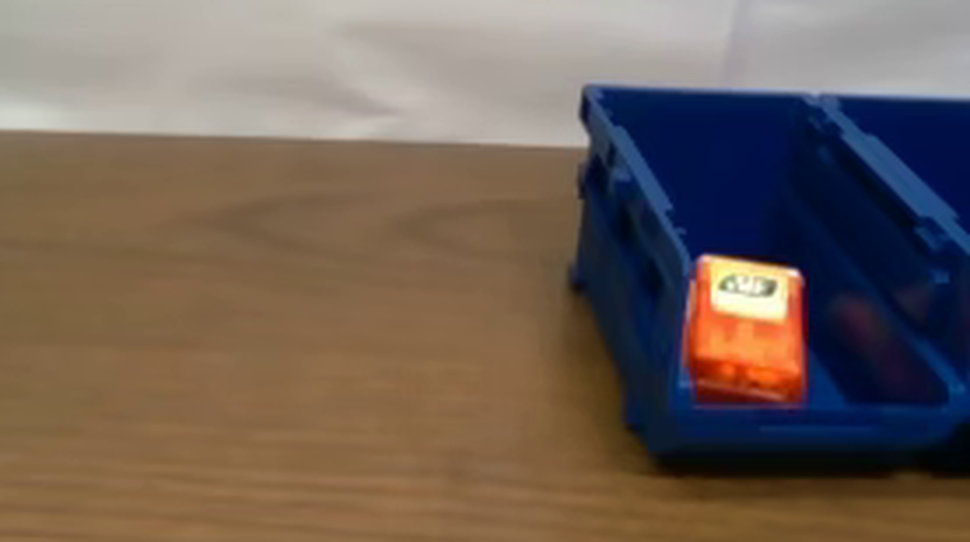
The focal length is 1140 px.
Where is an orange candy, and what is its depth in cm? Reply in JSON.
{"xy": [744, 302], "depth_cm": 39.5}
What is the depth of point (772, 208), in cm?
48.9
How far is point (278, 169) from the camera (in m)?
0.58
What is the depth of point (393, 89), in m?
0.60
